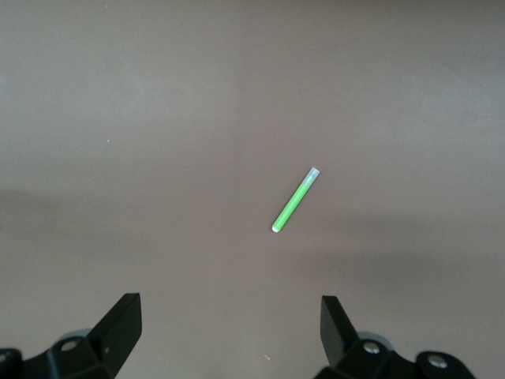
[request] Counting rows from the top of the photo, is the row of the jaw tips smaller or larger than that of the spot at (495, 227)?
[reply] larger
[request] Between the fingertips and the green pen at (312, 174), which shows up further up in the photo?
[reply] the green pen at (312, 174)
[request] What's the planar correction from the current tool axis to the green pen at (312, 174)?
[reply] right 11.5 cm, up 4.6 cm
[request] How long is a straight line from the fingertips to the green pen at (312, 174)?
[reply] 39.3 cm
